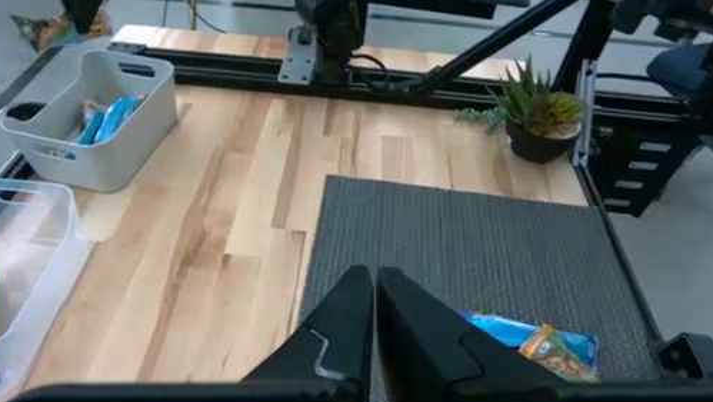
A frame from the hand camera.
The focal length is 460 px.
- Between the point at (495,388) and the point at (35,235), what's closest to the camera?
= point at (495,388)
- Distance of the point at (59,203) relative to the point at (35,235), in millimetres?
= 47
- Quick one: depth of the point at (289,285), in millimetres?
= 489
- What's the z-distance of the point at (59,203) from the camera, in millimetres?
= 528
